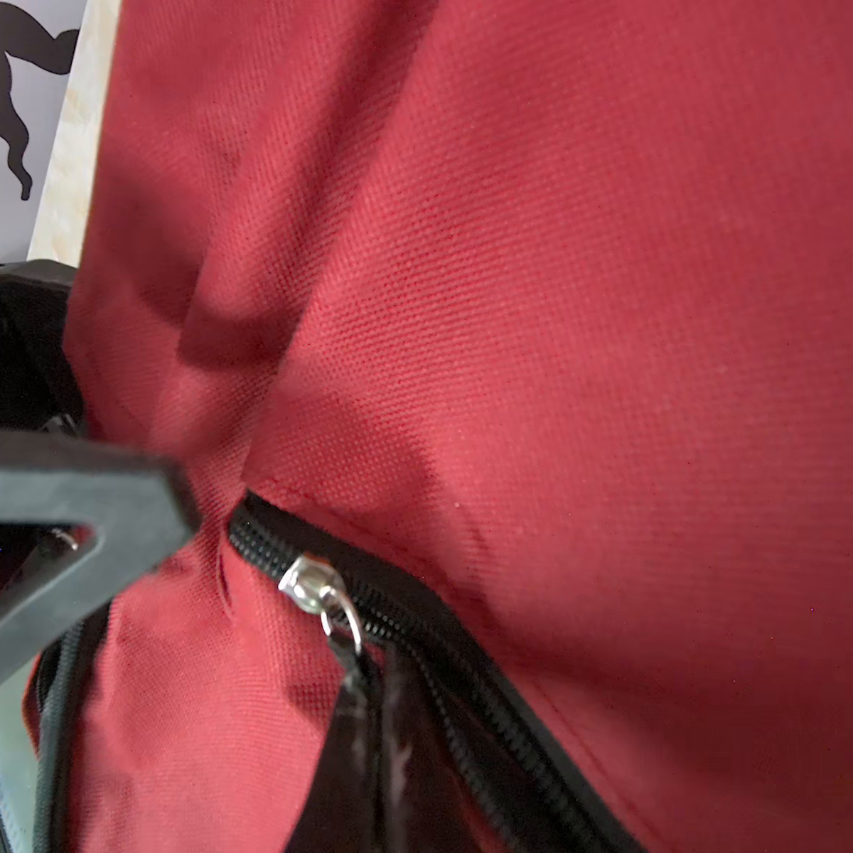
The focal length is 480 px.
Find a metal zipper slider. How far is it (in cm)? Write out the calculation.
Position in the image: (311, 581)
Endpoints: (291, 564), (363, 633)
Apparent size = sqrt((363 - 291)^2 + (633 - 564)^2) = 100 px
True size ≈ 2.0 cm
Depth = focal length * true size / apparent size = 480 * 2.0 / 100 = 9.6 cm
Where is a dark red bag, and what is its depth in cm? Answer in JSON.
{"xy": [596, 300], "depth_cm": 7.2}
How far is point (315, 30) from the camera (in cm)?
7.9
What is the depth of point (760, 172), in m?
0.063
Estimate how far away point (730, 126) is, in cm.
6.3
